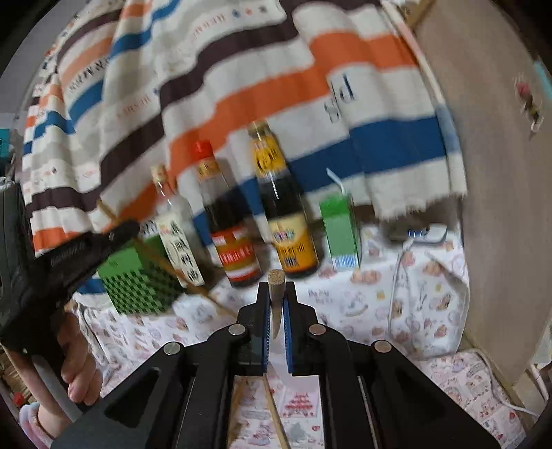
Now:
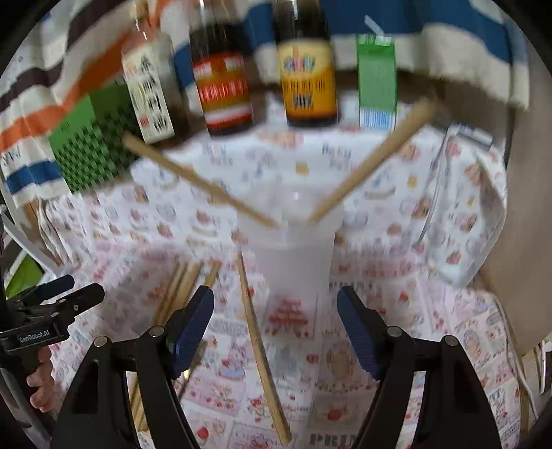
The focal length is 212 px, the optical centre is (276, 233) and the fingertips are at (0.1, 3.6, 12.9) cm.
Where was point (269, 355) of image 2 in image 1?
[286, 429]
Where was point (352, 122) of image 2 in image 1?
[327, 266]
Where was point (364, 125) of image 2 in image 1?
[336, 267]
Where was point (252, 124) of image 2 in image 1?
[260, 274]
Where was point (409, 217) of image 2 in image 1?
[386, 319]
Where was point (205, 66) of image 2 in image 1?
[221, 238]
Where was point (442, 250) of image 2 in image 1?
[422, 333]
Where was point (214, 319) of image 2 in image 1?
[246, 410]
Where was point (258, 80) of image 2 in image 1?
[259, 235]
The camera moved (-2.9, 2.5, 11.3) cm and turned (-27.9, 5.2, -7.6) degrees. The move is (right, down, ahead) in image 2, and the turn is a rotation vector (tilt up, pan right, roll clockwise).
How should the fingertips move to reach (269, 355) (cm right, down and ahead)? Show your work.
Same point in image 1: (286, 429)
Lens distortion: too large to triangulate
Depth by eye ≈ 17.3 cm
Right of the camera ≈ -0.6 cm
Down from the camera ≈ 11.4 cm
Offset = (right, down, depth) - fingertips = (-0.6, 11.4, 17.3) - (0.1, 3.6, 12.9) = (-0.7, 7.8, 4.4) cm
Between the fingers? no
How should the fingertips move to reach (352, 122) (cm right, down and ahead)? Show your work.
Same point in image 1: (327, 266)
Lens distortion: too large to triangulate
Depth by eye ≈ 21.6 cm
Right of the camera ≈ 9.1 cm
Down from the camera ≈ -13.2 cm
Offset = (right, down, depth) - fingertips = (9.1, -13.2, 21.6) - (0.1, 3.6, 12.9) = (9.0, -16.8, 8.7) cm
Between the fingers? no
